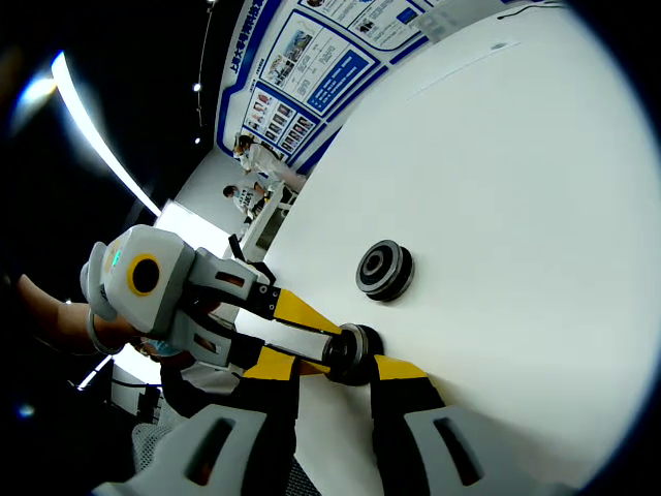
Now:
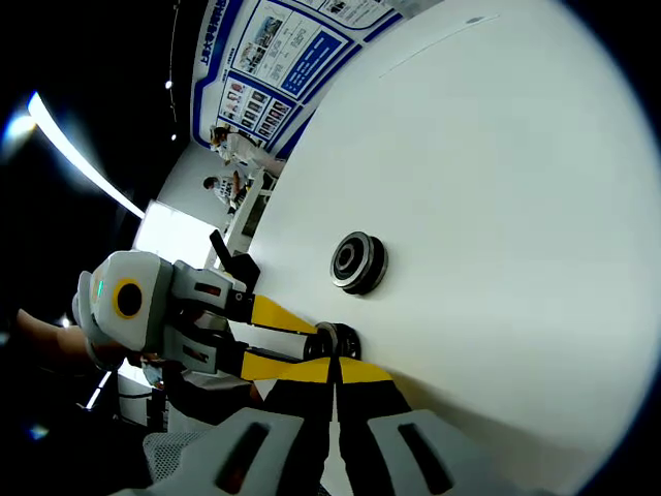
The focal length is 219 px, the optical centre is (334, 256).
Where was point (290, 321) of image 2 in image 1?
[315, 319]
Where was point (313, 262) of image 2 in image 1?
[336, 271]
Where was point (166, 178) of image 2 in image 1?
[186, 180]
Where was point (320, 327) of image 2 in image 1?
[345, 328]
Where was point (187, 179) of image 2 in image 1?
[207, 184]
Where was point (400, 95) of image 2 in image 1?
[428, 117]
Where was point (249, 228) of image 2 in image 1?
[264, 240]
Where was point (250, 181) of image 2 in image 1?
[269, 193]
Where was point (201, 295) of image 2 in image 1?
[222, 284]
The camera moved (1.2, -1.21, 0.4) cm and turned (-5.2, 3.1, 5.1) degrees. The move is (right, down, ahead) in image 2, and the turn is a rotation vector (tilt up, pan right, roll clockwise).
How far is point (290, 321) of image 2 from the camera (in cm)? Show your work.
Match in image 1: (315, 319)
Lens distortion: small
Without the rotation = (315, 319) rotated by (5.2, -3.1, -5.1) degrees = (308, 300)
Parallax in y = 300 − 321 = -21 px
Pixels from centre = 300 − 256 = 44 px
Depth = (focal length × move down − pixels from centre × move ahead) / parallax = (219 × (-1.21) − 44 × 0.4) / (-21) = (-264.99 − 17.6) / (-21) = -282.59 / (-21) = 13.5 cm
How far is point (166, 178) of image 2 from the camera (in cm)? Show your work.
Match in image 1: (186, 180)
Lens distortion: too large to triangulate
Estimated depth ≈ 314.6 cm
